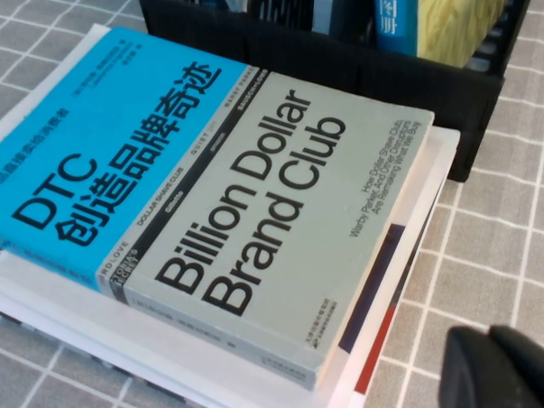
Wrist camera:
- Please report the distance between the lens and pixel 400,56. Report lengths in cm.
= 34.0
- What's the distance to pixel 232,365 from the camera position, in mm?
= 272
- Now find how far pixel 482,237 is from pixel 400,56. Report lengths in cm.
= 13.1
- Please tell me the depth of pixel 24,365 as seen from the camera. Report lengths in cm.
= 32.6
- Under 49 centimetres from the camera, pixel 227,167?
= Yes
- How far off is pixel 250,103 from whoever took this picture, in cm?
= 35.3
